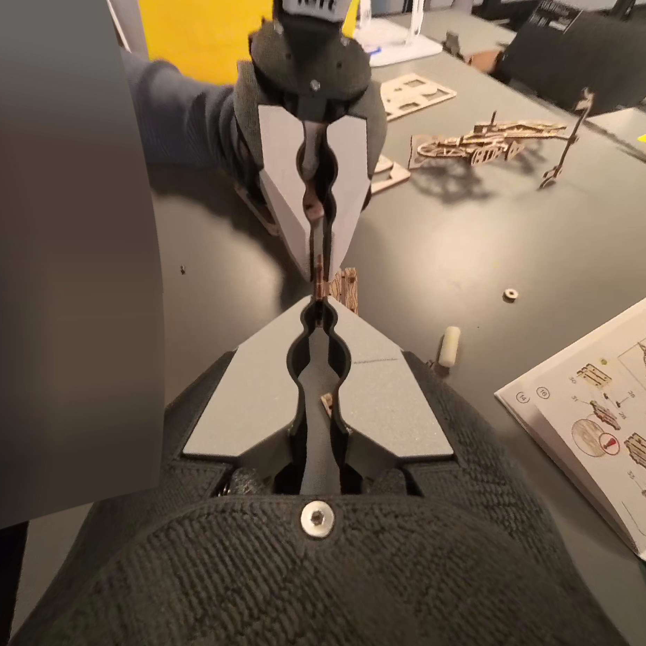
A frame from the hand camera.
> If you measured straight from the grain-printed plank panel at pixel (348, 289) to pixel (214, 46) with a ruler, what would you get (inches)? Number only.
17.1
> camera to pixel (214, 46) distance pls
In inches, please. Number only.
14.6
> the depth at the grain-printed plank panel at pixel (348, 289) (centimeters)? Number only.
15.9
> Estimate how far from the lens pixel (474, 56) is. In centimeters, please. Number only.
50.1
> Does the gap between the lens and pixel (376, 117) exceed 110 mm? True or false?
True
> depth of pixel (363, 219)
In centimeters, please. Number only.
26.7
